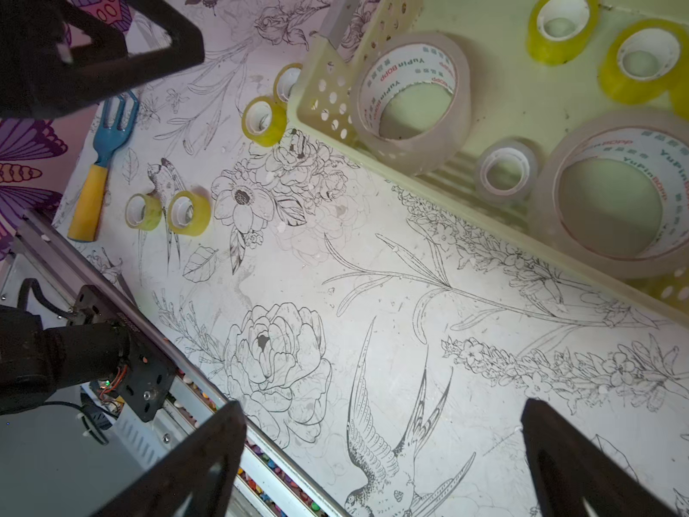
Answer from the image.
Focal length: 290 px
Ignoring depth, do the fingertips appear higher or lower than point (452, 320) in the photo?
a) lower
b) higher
a)
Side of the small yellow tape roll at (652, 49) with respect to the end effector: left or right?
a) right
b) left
a)
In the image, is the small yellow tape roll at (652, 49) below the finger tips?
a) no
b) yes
a)
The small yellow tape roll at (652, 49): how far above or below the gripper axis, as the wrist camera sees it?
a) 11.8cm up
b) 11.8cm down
a)
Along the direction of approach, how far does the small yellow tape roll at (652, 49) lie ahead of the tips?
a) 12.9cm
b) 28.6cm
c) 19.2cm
c)
